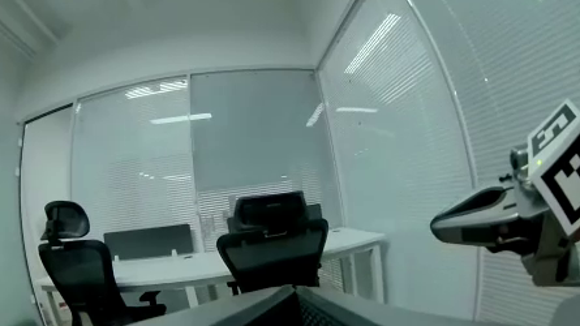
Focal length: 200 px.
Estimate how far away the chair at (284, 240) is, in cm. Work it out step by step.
Real span ≈ 51.5 cm
Edges: (216, 246), (326, 237)
Span in pixels = √((326 - 216)² + (246 - 237)²) = 110 px
Depth = focal length · real span / span in pixels = 200 · 51.5 / 110 = 93.6 cm
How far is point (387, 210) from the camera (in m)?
1.232
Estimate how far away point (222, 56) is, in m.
1.698
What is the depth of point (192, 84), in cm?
161.0
